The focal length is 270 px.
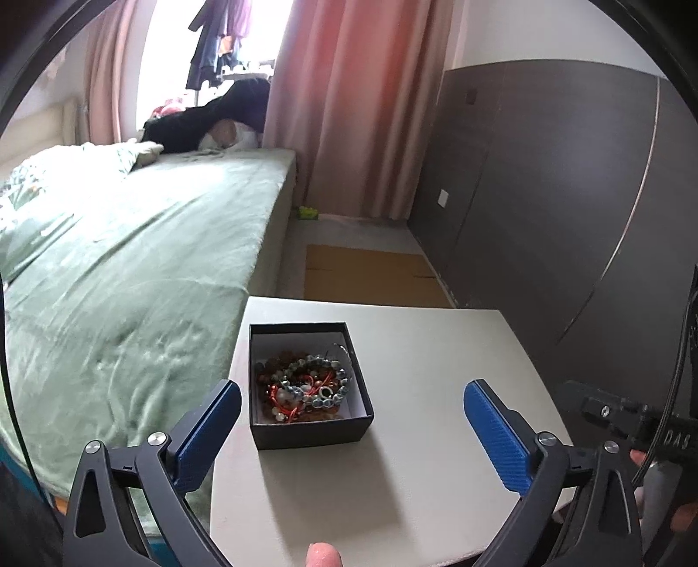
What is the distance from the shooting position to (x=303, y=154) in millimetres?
1407

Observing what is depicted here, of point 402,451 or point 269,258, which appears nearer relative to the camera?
point 402,451

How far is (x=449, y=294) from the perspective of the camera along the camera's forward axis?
1.242 metres

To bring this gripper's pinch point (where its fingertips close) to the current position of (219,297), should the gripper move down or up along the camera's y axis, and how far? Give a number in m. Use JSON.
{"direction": "up", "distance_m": 0.042}

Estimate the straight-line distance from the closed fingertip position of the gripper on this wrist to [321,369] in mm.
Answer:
136

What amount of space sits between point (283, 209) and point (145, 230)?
1.756 feet

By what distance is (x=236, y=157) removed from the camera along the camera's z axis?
1117 mm

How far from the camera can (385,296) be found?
1.147 m

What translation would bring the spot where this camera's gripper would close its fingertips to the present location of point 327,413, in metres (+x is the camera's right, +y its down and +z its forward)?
(-0.021, 0.068, 0.102)

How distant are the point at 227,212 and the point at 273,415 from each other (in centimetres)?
55.9

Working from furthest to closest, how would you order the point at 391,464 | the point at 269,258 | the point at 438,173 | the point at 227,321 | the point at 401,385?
the point at 438,173 > the point at 269,258 > the point at 227,321 > the point at 401,385 > the point at 391,464

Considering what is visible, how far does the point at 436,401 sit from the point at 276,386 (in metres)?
0.181

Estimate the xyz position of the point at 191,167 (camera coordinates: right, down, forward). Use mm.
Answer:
(-720, -610, 948)

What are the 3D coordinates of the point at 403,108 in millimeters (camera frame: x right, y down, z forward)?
(301, -1113, 1231)

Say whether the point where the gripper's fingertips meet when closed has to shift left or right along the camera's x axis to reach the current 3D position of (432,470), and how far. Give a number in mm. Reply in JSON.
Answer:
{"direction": "right", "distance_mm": 81}

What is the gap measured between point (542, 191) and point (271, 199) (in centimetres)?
85.2

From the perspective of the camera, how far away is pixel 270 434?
0.628 ft

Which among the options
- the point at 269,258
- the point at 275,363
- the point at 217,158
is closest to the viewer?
the point at 275,363

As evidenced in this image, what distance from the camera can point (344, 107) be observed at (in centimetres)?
121.8

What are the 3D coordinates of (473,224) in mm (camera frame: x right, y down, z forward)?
(535, -341, 1054)

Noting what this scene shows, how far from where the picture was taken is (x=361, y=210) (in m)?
1.674

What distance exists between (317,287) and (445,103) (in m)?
1.304

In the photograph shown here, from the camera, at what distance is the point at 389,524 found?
17.3cm

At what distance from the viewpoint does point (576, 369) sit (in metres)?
0.517

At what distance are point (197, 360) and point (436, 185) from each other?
148.0cm

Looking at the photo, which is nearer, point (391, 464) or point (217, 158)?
point (391, 464)

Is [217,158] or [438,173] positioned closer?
[217,158]
